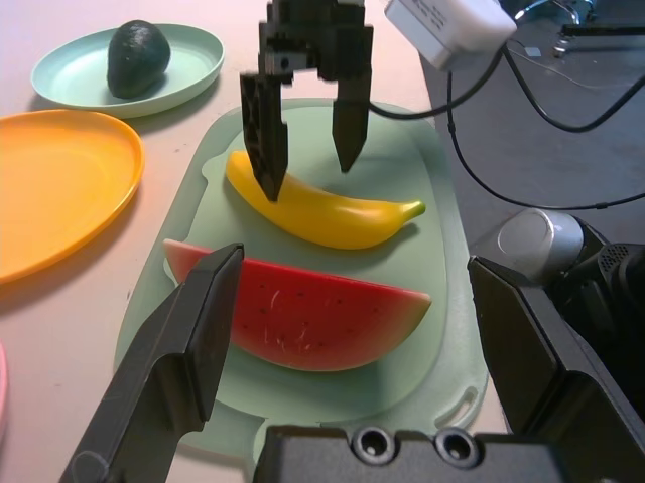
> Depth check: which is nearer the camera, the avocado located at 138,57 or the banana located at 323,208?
The banana
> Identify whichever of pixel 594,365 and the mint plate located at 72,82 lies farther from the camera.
The mint plate located at 72,82
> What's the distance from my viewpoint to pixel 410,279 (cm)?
22.6 centimetres
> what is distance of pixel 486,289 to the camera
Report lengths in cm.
11.2 centimetres
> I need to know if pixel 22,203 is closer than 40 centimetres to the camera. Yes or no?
Yes
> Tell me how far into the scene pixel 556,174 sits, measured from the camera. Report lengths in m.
1.422 metres
